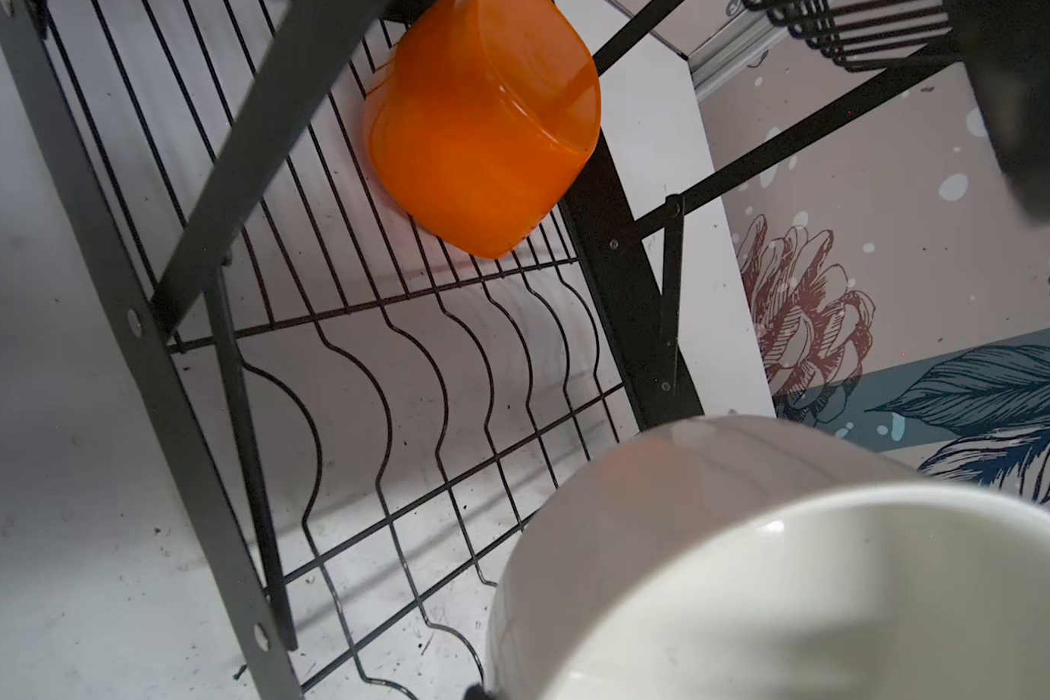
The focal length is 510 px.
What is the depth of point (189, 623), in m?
0.19
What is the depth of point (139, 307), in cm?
14.7
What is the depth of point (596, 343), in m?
0.35
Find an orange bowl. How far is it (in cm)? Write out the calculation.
Pixel: (482, 108)
Endpoints: (399, 205), (570, 25)
Size in the image = sqrt((570 - 399)^2 + (205 - 25)^2) = 248 px
Physical size ≈ 12.0 cm
Distance = focal length * physical size / size in the image = 510 * 12.0 / 248 = 24.7 cm
